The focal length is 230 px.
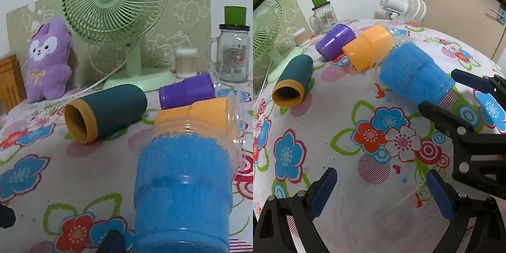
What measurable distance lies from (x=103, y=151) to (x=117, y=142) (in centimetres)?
2.5

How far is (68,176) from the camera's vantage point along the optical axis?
0.245 meters

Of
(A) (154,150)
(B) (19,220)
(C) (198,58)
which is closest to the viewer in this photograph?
(A) (154,150)

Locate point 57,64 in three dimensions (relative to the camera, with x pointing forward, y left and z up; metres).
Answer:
(0.566, 0.185, 0.162)

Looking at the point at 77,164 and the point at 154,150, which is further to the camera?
the point at 77,164

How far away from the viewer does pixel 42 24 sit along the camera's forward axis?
59.8 cm

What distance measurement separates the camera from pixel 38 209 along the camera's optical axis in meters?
0.204

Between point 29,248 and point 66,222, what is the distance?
0.041 metres

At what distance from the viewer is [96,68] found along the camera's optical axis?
654 millimetres

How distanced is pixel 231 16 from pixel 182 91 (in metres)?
0.304

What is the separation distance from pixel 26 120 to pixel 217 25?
539mm

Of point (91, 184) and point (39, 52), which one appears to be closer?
point (91, 184)

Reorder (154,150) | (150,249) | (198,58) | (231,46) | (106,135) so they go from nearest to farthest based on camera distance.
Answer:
1. (150,249)
2. (154,150)
3. (106,135)
4. (231,46)
5. (198,58)

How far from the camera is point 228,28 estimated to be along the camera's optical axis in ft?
1.477

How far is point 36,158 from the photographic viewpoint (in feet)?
0.987

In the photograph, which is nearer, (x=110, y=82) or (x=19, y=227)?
(x=19, y=227)

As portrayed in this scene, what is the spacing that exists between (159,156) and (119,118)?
186 mm

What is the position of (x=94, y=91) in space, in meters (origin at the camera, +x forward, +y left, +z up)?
(0.572, 0.082, 0.089)

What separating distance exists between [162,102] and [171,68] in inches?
14.62

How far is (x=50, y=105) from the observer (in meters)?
0.532

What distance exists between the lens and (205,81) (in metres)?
0.279

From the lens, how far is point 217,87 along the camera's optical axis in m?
0.472

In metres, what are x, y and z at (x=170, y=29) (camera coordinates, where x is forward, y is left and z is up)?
(0.594, -0.103, 0.272)
